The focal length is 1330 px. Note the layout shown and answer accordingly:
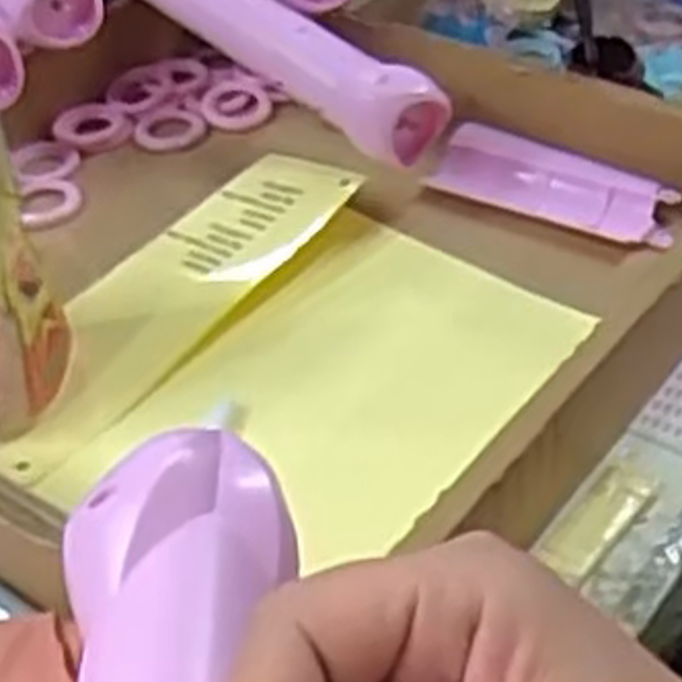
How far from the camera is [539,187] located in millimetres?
636

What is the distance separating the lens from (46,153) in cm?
70.0

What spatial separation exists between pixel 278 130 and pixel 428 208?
10.9 centimetres

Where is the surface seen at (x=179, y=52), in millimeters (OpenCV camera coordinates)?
(-91, -163, 753)

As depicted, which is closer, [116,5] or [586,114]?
[586,114]

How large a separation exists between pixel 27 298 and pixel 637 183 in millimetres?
284

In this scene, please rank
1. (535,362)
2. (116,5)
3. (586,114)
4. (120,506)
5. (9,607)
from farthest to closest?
(116,5), (586,114), (535,362), (9,607), (120,506)

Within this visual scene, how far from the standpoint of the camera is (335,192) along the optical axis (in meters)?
0.619

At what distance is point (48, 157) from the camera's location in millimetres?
697

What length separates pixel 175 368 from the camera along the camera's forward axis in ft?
1.855

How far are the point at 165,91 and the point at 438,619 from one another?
544 millimetres

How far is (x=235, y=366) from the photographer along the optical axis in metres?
0.562

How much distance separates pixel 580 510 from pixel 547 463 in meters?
0.035

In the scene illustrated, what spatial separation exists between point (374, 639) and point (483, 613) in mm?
19

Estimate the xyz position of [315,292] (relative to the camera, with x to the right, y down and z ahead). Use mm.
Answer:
(-11, -22, 596)

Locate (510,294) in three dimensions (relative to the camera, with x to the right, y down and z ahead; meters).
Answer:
(0.075, -0.020, 0.588)

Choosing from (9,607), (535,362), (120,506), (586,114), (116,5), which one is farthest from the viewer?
(116,5)

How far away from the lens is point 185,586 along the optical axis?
0.283 metres

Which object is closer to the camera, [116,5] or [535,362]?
[535,362]

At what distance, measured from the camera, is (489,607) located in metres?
0.240

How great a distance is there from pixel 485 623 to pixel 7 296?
0.327 m

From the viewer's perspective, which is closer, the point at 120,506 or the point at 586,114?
the point at 120,506

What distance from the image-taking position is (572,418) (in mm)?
478
